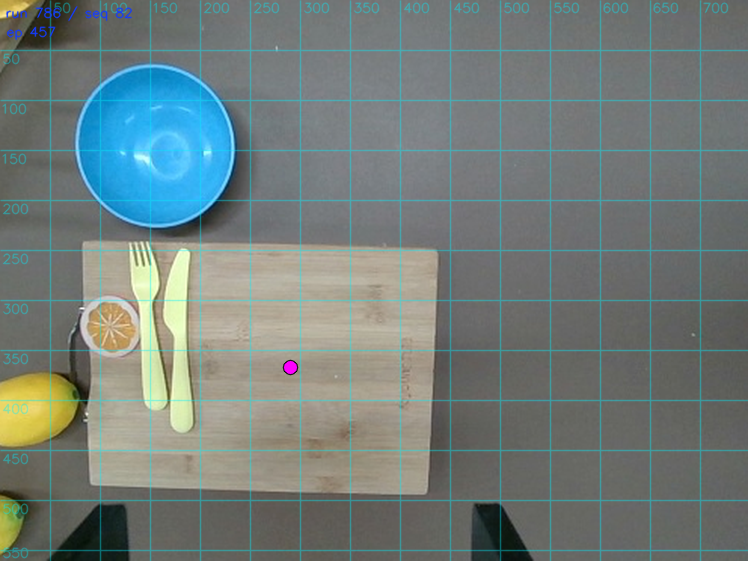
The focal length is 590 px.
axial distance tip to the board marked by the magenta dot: 0.383 metres
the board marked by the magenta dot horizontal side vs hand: Left
